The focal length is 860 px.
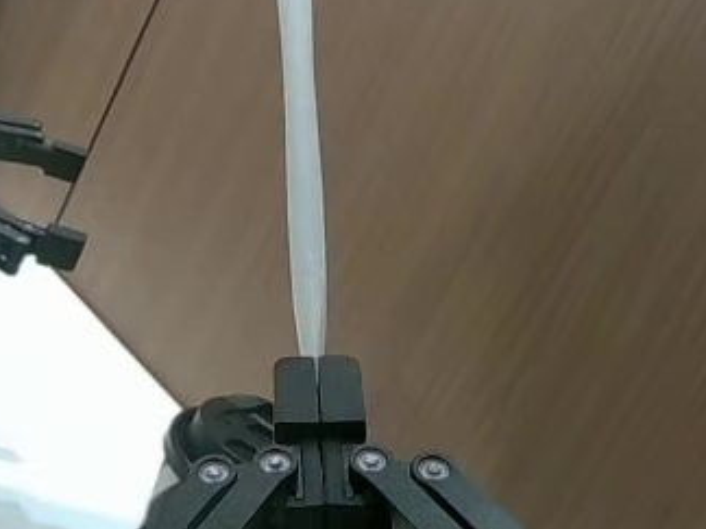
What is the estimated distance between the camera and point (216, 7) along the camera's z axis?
678 mm

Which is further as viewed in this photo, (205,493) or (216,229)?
(216,229)

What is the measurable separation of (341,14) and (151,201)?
0.230m

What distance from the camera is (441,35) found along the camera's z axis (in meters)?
0.545

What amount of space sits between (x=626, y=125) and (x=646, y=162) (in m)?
0.023

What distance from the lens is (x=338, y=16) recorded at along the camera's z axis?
23.57 inches

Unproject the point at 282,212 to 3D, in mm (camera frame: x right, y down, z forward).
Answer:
(-52, -38, 614)

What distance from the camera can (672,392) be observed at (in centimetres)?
44.9

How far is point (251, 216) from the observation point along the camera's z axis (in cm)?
63.1

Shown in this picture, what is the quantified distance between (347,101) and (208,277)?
17.6 cm

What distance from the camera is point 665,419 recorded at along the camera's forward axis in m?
0.450

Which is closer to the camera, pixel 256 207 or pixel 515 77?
pixel 515 77

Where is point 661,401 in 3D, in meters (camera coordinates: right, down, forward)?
(0.152, 0.067, 0.451)

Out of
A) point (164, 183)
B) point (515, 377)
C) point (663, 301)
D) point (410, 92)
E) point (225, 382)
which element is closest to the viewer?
point (663, 301)

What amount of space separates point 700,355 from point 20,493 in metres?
0.356

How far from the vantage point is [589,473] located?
1.541ft

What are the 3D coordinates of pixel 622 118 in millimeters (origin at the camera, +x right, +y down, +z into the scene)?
(144, -80, 473)

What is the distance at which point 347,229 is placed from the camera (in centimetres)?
57.8

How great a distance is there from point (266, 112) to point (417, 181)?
0.485 feet

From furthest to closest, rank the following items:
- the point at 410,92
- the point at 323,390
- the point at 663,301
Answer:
the point at 410,92
the point at 663,301
the point at 323,390

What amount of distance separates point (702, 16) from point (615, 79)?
0.053 metres

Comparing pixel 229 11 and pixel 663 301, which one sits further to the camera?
pixel 229 11

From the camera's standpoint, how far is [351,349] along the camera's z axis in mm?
567
